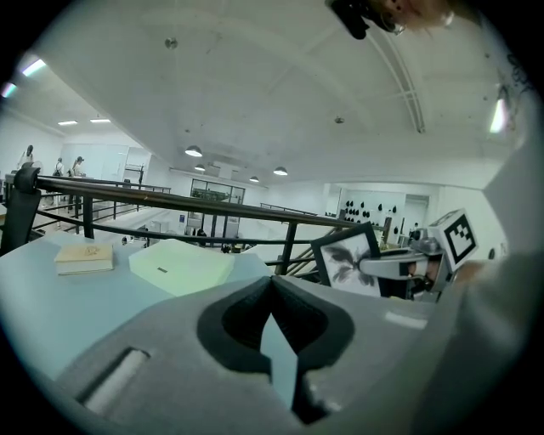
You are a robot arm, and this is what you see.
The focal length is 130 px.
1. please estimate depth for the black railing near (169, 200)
0.56 meters
